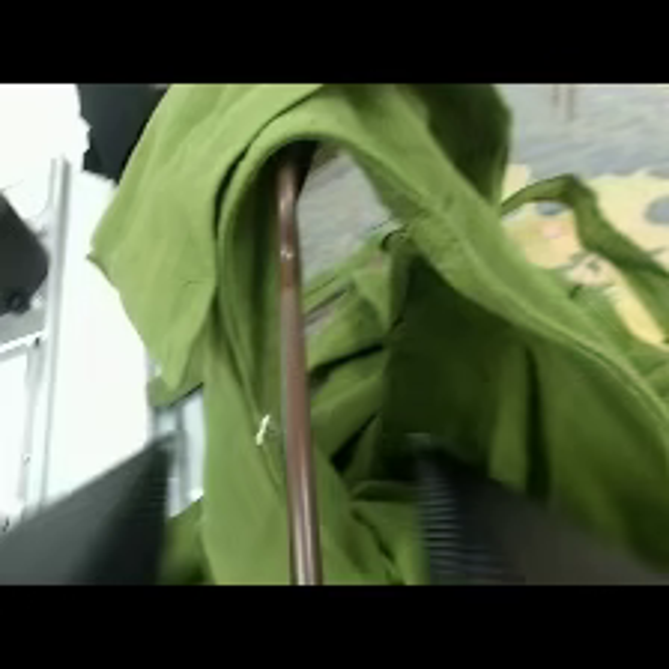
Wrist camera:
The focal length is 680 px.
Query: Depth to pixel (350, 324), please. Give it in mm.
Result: approximately 458mm
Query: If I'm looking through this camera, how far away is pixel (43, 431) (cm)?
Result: approximately 53.9cm
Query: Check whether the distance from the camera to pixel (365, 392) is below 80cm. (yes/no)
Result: yes
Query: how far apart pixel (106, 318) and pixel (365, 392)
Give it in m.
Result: approximately 0.301m
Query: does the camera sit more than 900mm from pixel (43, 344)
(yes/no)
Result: no
